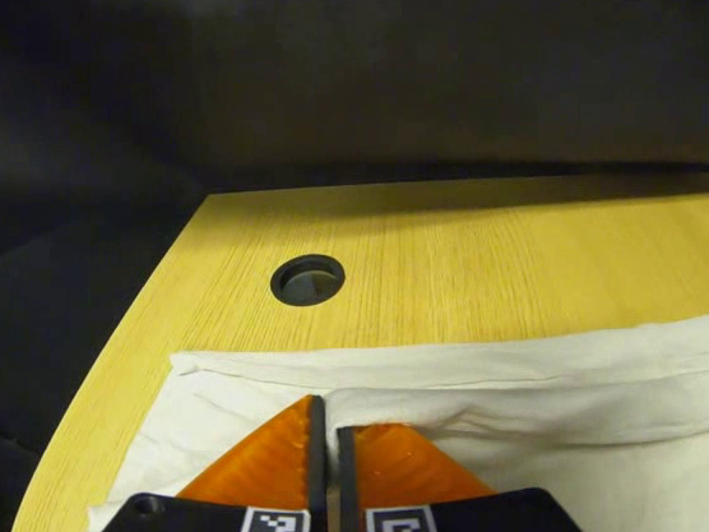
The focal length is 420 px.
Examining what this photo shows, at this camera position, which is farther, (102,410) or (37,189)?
(37,189)

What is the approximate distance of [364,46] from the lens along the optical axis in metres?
0.241

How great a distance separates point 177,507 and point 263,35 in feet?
0.963

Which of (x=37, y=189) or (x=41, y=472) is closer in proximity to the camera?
(x=41, y=472)

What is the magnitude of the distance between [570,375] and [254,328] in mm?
185

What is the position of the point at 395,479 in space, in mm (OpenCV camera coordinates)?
(11, 64, 94)

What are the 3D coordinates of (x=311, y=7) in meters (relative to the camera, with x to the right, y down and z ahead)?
(-0.026, -0.190, 0.214)

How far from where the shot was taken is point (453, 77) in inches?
10.16

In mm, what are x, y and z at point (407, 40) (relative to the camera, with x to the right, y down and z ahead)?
(38, -171, 234)

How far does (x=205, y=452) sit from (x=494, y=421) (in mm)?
130

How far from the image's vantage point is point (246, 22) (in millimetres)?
225

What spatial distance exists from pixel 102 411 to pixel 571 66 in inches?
16.00

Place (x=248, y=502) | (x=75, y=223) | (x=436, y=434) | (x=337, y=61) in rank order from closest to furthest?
(x=248, y=502) < (x=436, y=434) < (x=337, y=61) < (x=75, y=223)

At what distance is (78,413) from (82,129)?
0.288 m

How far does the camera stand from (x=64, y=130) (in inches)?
11.80

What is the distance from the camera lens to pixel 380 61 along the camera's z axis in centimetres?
25.2

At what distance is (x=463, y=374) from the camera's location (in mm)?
180

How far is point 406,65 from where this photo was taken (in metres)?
0.253

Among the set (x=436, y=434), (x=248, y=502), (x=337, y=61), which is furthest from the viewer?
(x=337, y=61)

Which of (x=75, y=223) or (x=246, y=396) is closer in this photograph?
(x=246, y=396)

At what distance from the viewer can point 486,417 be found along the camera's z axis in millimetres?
151

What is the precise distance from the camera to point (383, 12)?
215 millimetres

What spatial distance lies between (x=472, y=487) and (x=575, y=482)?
7.5cm
